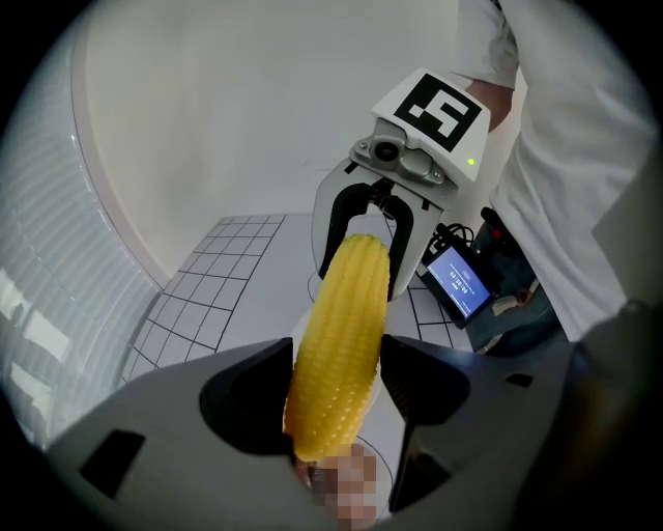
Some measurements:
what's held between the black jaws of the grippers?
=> a corn cob is held between the black jaws.
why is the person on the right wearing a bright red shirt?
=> the shirt isn't red, it's white.
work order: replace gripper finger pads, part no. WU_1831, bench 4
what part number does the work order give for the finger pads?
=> WU_1831
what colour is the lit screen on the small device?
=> blue with white text
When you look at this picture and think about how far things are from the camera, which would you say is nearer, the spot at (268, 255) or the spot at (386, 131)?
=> spot at (386, 131)
